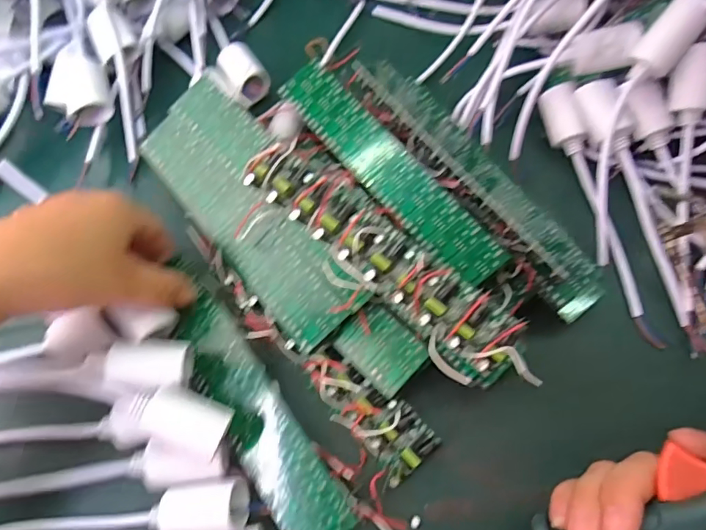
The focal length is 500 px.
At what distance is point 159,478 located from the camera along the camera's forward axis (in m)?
0.28

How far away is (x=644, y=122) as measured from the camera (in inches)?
14.45

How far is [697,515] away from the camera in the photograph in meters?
0.22

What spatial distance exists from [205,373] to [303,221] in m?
0.12

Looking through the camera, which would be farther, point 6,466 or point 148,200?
point 148,200

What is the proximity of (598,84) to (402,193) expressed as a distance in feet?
0.55

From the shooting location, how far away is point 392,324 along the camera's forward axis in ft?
1.03

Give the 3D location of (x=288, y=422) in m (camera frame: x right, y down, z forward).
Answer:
(-0.039, 0.096, 0.303)

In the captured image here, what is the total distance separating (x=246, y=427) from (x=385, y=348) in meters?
0.10

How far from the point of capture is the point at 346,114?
0.36m

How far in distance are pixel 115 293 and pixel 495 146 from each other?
31.2 cm

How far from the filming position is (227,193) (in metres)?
0.34

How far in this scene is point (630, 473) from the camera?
24.6cm

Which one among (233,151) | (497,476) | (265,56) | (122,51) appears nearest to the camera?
(497,476)

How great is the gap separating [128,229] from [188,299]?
0.06 metres

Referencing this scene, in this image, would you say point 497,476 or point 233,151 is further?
point 233,151

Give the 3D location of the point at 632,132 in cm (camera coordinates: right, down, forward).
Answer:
(20.6, -9.8, 36.9)

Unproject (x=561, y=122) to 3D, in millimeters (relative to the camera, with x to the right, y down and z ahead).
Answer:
(161, -111, 387)

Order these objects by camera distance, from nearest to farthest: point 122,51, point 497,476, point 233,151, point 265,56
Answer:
1. point 497,476
2. point 233,151
3. point 122,51
4. point 265,56

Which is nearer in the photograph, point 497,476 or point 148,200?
point 497,476

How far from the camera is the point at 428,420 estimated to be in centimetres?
31.9

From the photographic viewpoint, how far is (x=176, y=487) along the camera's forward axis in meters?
0.28

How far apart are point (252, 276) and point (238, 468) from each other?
118mm
